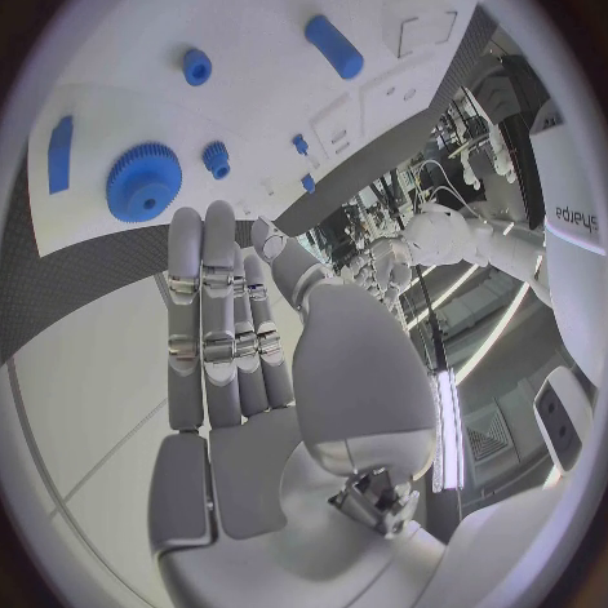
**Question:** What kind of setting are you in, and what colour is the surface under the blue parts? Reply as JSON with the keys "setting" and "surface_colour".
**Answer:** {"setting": "indoor lab or workshop", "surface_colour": "white"}

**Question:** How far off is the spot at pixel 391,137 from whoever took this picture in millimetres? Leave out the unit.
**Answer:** 295

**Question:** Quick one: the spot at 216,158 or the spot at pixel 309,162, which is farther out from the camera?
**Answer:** spot at pixel 309,162

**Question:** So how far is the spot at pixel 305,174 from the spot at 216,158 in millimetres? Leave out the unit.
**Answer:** 198

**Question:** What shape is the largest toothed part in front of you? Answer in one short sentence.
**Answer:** It is a round wheel with teeth around its edge and a raised hub in the middle.

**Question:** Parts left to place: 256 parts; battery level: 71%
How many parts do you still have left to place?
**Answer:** 256 parts

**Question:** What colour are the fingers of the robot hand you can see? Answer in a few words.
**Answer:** Grey, with silvery joints

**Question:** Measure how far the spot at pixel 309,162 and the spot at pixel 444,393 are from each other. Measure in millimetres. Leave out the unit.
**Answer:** 771

